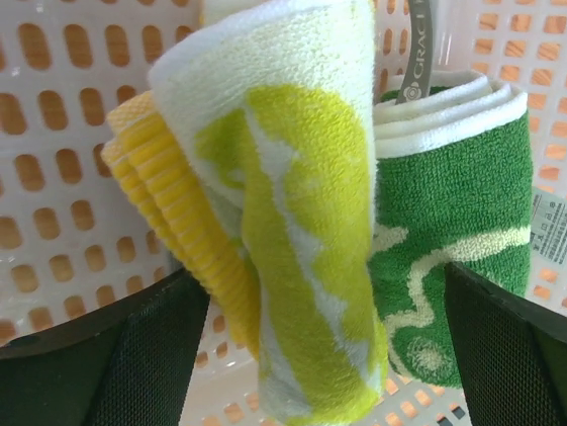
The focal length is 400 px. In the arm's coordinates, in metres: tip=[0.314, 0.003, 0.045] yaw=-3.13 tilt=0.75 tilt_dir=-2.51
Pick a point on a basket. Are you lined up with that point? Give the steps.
Basket: at (82, 36)
Where the gripper would land if lowered straight down: (327, 275)
Offset right in the image ≈ -0.058 m
Offset up in the image ≈ 0.082 m
Image right, in the arm's axes = (cos(yaw), sin(yaw)) = (cos(-3.13), sin(-3.13)) = (-1.000, -0.012)
Image up, in the arm's axes = (-sin(yaw), cos(yaw)) = (0.012, -1.000)
Move = offset right × image right + offset up × image up = -0.058 × (-1.000, -0.012) + 0.082 × (0.012, -1.000) = (0.059, -0.081) m
New position = tip + move = (0.314, 0.003) + (0.059, -0.081) = (0.373, -0.078) m
Length of the move = √(0.059² + (-0.081)²) = 0.100 m
Lined up (within 0.02 m)? 0.100 ≥ 0.02, so no
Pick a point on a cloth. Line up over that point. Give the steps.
Cloth: at (264, 97)
Where the gripper would land if lowered straight down: (327, 275)
Offset right in the image ≈ -0.034 m
Offset up in the image ≈ 0.070 m
Image right, in the arm's axes = (cos(yaw), sin(yaw)) = (cos(-3.13), sin(-3.13)) = (-1.000, -0.012)
Image up, in the arm's axes = (-sin(yaw), cos(yaw)) = (0.012, -1.000)
Move = offset right × image right + offset up × image up = -0.034 × (-1.000, -0.012) + 0.070 × (0.012, -1.000) = (0.035, -0.070) m
New position = tip + move = (0.314, 0.003) + (0.035, -0.070) = (0.349, -0.067) m
Length of the move = √(0.035² + (-0.070)²) = 0.078 m
Lined up before moving (within 0.02 m)? 0.078 ≥ 0.02, so no
